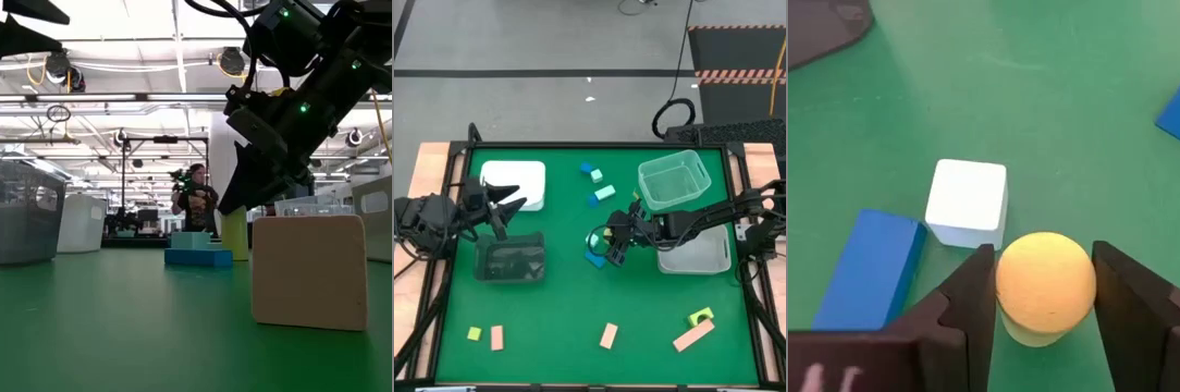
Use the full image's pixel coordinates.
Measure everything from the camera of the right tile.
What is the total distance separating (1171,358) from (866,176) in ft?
0.521

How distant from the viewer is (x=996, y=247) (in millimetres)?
155

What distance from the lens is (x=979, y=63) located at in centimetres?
20.6

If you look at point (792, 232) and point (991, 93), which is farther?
point (991, 93)

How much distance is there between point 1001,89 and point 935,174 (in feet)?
0.256

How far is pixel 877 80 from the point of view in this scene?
0.207 m

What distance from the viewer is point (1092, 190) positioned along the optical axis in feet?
0.552

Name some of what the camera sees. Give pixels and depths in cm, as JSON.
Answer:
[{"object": "pale cube", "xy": [968, 201], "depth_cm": 13.9}, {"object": "blue bar", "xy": [870, 268], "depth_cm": 15.0}, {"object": "yellow peg", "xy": [1046, 279], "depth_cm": 9.3}]

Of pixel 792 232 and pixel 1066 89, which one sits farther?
pixel 1066 89

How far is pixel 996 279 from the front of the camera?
0.310ft

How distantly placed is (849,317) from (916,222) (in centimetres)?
4.6

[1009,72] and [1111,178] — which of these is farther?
[1009,72]

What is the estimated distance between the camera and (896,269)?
149mm

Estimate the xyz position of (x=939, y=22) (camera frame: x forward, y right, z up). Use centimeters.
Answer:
(22.3, -2.7, 10.9)

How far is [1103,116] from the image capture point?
185 mm

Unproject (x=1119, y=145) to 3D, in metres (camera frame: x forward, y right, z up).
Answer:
(0.177, 0.069, 0.026)

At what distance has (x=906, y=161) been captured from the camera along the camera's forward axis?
0.603ft
